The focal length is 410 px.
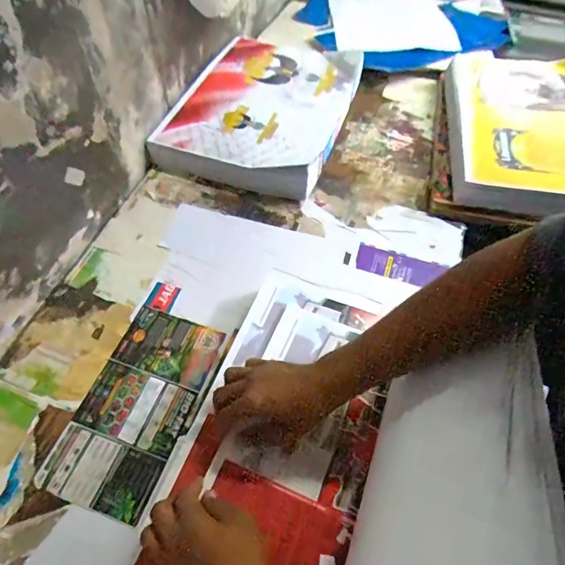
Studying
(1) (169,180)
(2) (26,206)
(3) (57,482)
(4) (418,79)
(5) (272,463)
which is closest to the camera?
(5) (272,463)

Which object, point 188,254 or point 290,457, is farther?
point 188,254

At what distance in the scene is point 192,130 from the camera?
818 millimetres

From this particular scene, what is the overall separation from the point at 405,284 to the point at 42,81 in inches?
23.68

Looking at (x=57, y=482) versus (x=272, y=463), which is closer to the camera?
(x=272, y=463)

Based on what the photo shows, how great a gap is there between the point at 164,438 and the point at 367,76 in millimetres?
960

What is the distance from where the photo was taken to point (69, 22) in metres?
0.555

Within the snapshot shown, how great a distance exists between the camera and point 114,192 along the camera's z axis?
0.744m

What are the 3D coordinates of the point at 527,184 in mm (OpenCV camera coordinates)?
(425, -170, 717)

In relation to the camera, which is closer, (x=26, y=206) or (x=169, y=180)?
(x=26, y=206)

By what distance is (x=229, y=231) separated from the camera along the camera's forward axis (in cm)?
74.1

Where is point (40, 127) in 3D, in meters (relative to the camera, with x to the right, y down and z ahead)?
(-0.328, -0.210, 0.563)

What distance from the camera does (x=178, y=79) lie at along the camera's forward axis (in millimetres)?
843

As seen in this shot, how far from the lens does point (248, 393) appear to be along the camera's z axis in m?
0.479

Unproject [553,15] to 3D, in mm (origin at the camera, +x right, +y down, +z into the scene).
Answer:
(1026, -1012, 1568)

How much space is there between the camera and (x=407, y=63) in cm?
106.4

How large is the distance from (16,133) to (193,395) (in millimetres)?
413

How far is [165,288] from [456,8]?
1.375 metres

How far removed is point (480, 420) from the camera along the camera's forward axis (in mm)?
394

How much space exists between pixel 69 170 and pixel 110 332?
0.255 meters

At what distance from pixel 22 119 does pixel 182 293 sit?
12.47 inches

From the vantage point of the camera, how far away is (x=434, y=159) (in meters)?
0.857

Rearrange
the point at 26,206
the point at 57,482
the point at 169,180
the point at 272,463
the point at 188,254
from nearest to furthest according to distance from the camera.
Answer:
the point at 272,463, the point at 57,482, the point at 26,206, the point at 188,254, the point at 169,180
